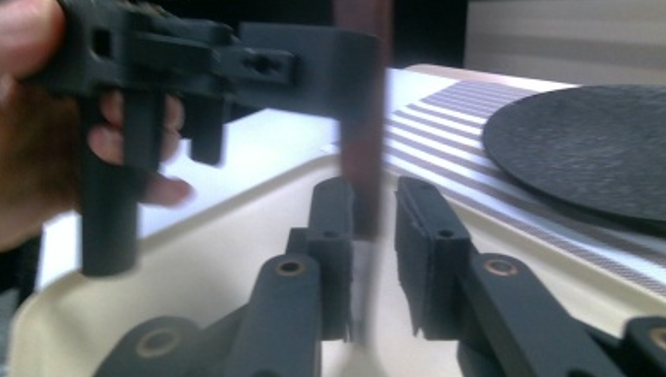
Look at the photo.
[request] Let me check the distance from the point at (200,319) to the point at (245,234). Give it in cm. No need to be exact. Reply in plain English.
[reply] From the point at (200,319) to the point at (245,234) it is 8 cm.
[request] Say how far the point at (627,14) is from the point at (407,35). Give it in cm. No need to be exact. Reply in plain English.
[reply] The distance from the point at (627,14) to the point at (407,35) is 68 cm.
[request] By what amount is the point at (200,319) deeper than the point at (431,283)? Give it in cm. No need to be exact. Reply in plain English.
[reply] The camera's distance to the point at (200,319) is greater than its distance to the point at (431,283) by 15 cm.
[request] Estimate the camera's range to the point at (658,345). Give it in cm. No need to be exact. Reply in plain English.
[reply] Measured from the camera, the point at (658,345) is 5 cm away.
[request] In the actual world, the point at (658,345) is how far from the point at (431,283)? Give it in cm. No need to be exact. Reply in plain English.
[reply] Measured in 3D, the distance from the point at (658,345) to the point at (431,283) is 3 cm.
